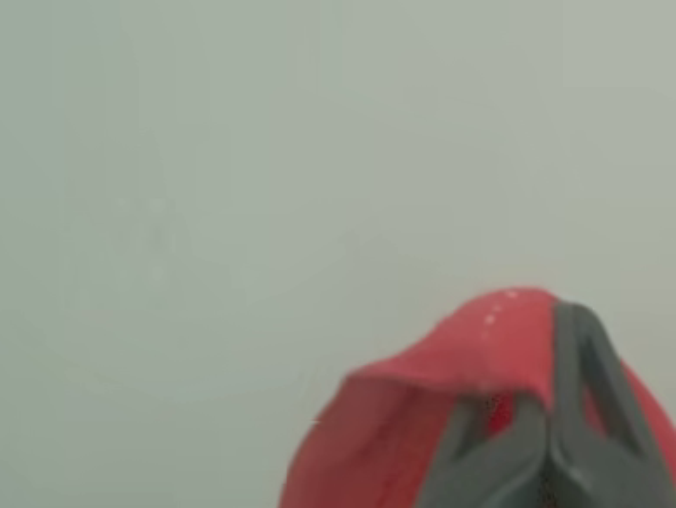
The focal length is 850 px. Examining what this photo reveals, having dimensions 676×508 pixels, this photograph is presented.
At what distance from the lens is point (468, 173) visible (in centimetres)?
51.2

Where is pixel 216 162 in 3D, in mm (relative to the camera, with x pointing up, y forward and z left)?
(49, 478, 62)

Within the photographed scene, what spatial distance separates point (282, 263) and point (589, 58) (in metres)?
0.224

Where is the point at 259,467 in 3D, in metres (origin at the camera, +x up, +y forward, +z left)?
(-0.130, 0.528, 0.045)

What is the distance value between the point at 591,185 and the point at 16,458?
374 mm

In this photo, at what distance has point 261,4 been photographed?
0.460 metres

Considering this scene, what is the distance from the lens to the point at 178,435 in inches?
20.12

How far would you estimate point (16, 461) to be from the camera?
49.4cm

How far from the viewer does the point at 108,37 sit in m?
0.449

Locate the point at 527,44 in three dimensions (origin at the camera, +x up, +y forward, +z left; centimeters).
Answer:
(12.5, 49.6, -11.3)

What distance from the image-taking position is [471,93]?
49.8 cm

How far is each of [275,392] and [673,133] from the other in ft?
1.004

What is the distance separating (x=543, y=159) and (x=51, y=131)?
27.5cm

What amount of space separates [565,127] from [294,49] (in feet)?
0.565

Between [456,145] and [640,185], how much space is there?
0.444 ft

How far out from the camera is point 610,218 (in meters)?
0.542

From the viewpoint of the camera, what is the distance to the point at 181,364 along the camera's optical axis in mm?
501

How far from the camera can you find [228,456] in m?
0.522
